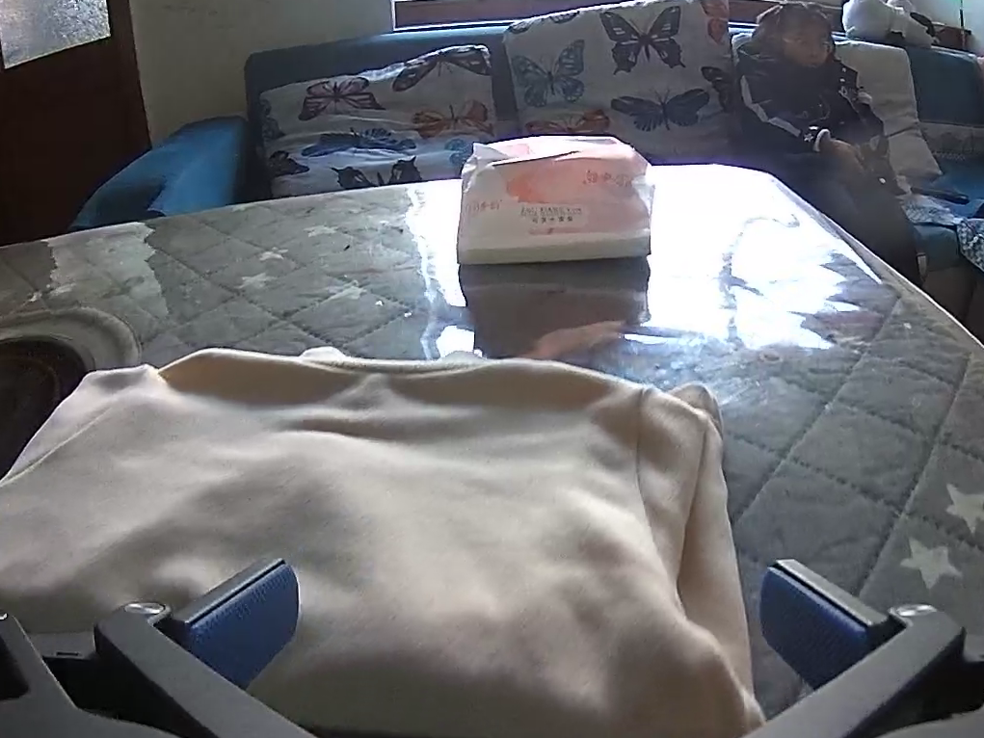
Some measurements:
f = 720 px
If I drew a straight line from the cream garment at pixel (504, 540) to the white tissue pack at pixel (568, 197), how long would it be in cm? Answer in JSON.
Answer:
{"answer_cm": 26.5}
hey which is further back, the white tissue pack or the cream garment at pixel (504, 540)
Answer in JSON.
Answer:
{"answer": "white tissue pack"}
